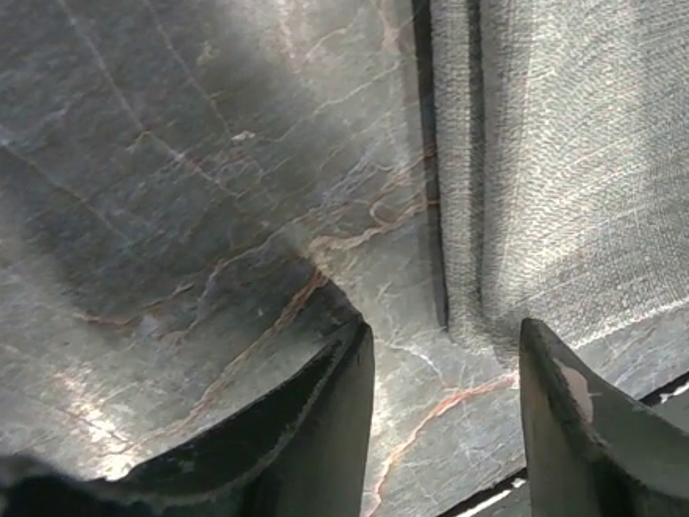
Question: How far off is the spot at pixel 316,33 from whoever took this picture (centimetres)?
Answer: approximately 11.3 cm

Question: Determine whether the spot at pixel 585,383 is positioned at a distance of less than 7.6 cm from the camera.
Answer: no

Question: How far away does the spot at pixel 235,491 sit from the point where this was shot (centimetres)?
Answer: approximately 6.5 cm

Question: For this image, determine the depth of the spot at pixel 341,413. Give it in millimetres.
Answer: approximately 105 mm

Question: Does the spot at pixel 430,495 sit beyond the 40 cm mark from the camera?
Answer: no

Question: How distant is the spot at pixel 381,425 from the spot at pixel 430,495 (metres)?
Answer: approximately 0.041 m

